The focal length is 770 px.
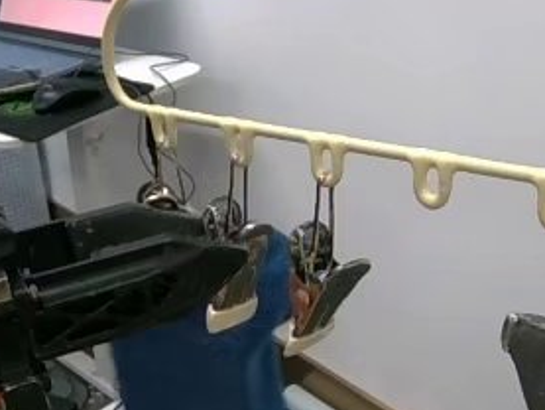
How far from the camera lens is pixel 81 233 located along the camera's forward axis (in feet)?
0.773

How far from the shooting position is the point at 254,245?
240 millimetres

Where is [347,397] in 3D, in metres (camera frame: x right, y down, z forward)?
(0.125, 0.327, 1.312)

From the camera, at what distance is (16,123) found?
41.16 inches

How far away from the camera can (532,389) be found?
0.346ft

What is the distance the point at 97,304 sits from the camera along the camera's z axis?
0.690 feet

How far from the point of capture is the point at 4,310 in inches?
7.85

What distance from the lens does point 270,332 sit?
0.265 metres

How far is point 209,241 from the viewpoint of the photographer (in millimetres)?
227

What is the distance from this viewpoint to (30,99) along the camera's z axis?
3.607 feet
